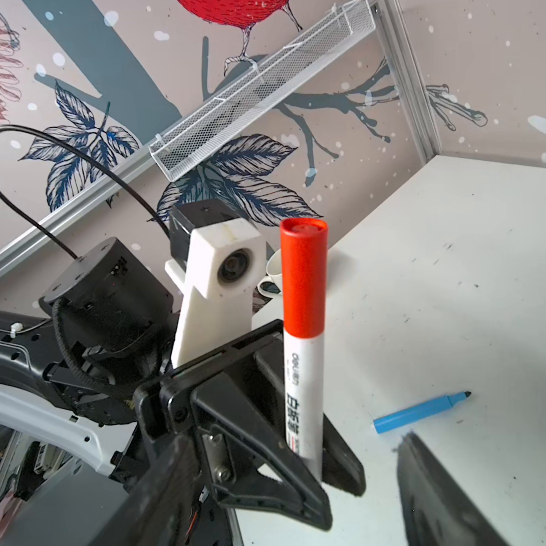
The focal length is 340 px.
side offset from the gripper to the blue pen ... right: 147mm
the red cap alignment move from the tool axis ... right: 2mm, up: 32mm
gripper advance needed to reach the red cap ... 35mm
